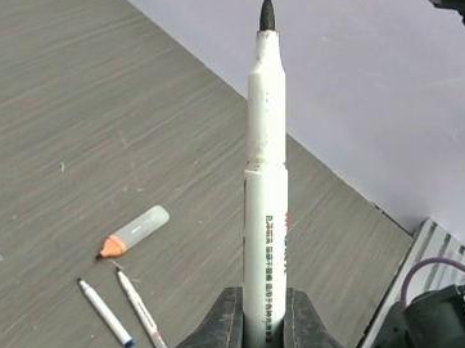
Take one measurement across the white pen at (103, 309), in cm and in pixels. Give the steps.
Physical size ≈ 8.4 cm
Edge pixels: (80, 279), (130, 346)
Apparent size = √((130 - 80)² + (346 - 279)²) = 84 px
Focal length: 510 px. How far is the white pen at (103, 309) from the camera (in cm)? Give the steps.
Distance from the camera = focal length × physical size / apparent size = 510 × 8.4 / 84 = 51.0 cm
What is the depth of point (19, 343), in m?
0.443
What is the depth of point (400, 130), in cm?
75.9
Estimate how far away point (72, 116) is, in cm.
61.7
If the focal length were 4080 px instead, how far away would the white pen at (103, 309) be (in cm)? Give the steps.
Distance from the camera = focal length × physical size / apparent size = 4080 × 8.4 / 84 = 408.0 cm
